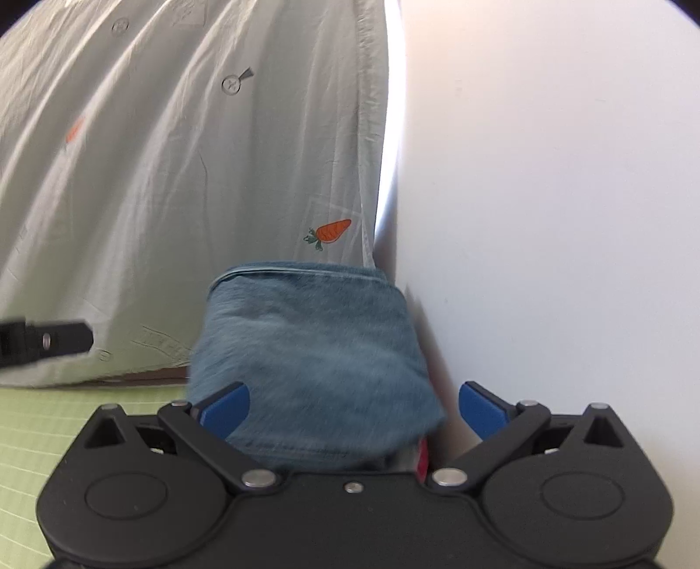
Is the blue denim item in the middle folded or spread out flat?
It is folded into a bundle.
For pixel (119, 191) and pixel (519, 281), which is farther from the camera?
pixel (119, 191)
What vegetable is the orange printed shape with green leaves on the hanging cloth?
Carrot
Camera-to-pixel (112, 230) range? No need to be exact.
~37 centimeters
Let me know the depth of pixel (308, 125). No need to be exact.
~38 centimeters
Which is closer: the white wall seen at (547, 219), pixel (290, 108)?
the white wall seen at (547, 219)
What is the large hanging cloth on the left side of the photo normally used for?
It is normally used to cover a window and block out light.
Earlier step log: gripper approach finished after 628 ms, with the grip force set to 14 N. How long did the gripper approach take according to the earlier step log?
628 ms
